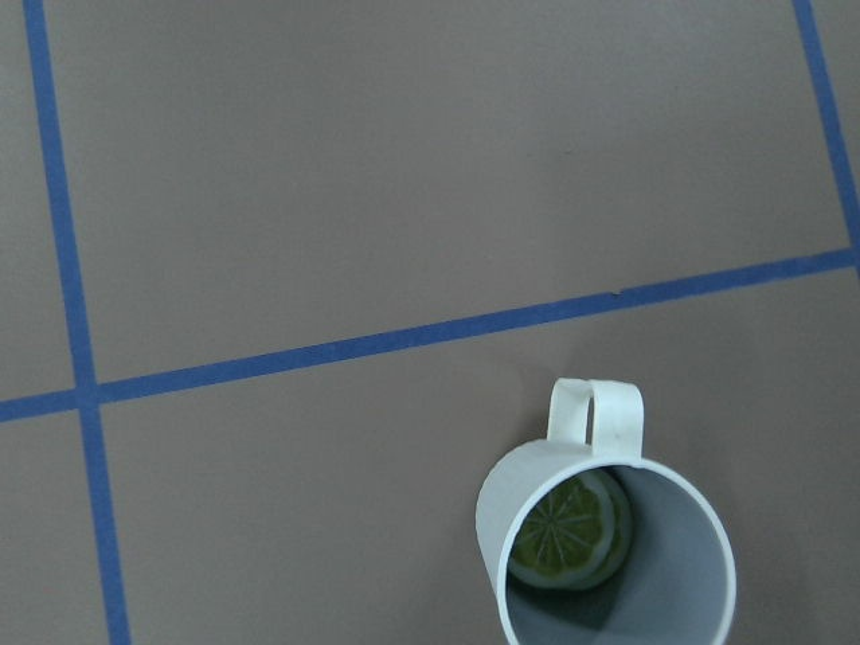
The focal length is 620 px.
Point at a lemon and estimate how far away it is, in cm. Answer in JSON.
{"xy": [571, 543], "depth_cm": 29.4}
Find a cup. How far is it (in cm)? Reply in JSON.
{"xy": [669, 594], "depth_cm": 26.1}
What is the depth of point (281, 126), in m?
0.320
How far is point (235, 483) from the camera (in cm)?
30.7
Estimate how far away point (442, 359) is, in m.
0.315
